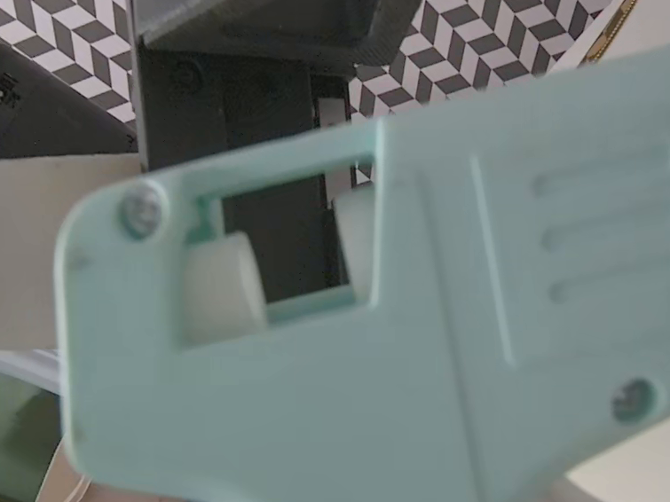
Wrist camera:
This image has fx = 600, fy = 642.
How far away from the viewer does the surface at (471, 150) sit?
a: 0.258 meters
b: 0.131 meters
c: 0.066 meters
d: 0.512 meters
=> c: 0.066 meters
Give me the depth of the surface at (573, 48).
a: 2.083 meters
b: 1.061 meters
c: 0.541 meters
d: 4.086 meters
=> c: 0.541 meters
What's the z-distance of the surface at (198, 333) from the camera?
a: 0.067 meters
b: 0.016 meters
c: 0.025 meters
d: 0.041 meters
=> a: 0.067 meters
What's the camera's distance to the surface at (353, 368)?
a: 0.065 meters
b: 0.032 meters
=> a: 0.065 meters
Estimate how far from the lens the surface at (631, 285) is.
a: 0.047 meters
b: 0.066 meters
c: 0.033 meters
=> b: 0.066 meters
